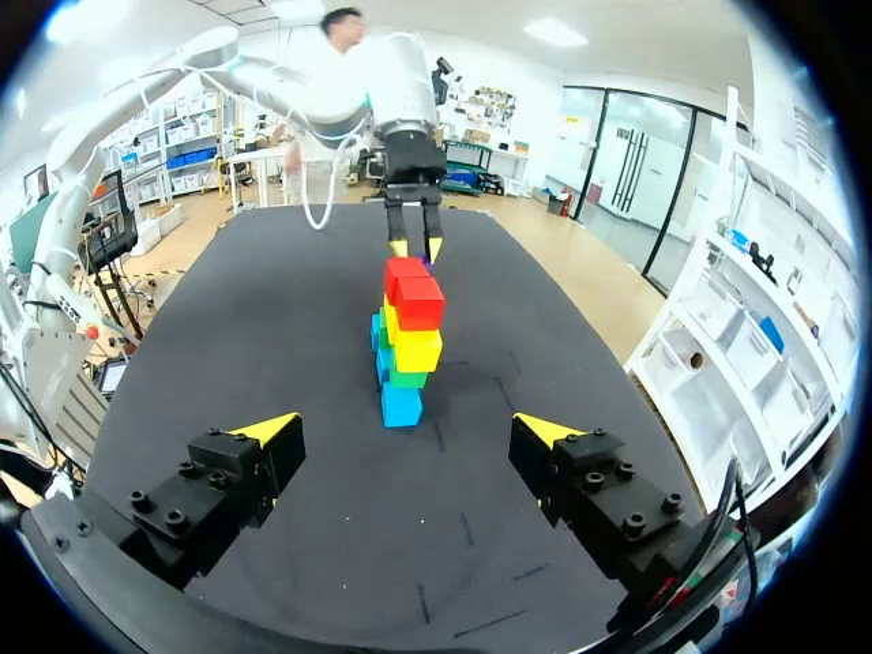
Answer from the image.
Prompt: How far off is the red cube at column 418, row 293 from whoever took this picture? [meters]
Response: 0.205 m

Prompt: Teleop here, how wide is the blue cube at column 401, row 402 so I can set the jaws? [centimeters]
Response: 3.3 cm

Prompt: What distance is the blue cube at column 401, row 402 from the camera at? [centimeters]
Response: 23.6 cm

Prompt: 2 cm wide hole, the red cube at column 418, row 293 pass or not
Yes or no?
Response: No

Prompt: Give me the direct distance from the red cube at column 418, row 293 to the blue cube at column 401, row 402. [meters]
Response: 0.095 m

